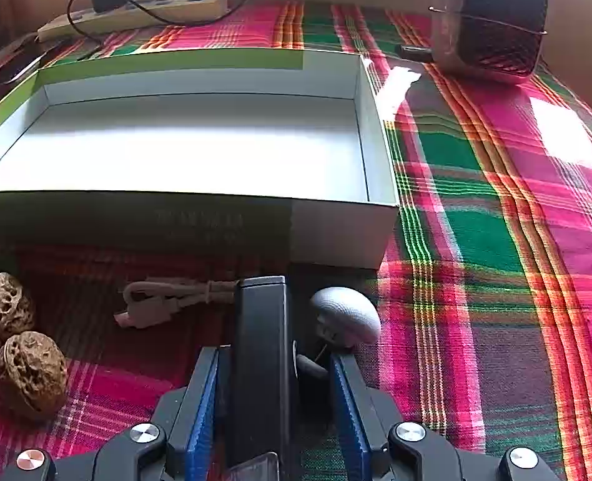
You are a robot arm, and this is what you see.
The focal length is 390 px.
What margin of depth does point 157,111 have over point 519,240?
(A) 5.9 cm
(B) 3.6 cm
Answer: A
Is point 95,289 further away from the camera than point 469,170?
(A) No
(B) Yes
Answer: A
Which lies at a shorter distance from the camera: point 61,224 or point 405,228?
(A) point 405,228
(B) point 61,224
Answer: B
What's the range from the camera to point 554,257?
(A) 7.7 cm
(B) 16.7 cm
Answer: B
